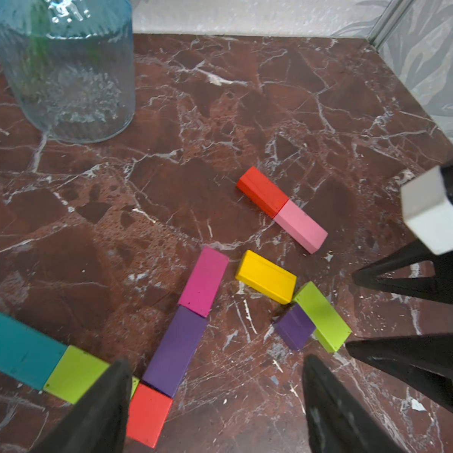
L/R of the pink block at (202, 287) w.r.t. gripper: Left.
L/R of the yellow rectangular block at (275, 282) w.r.t. gripper: Right.
the pink block at (202, 287) depth along approach from the jaw tips: 126mm.
fingertips to the yellow rectangular block at (275, 282) along approach axis: 146mm.
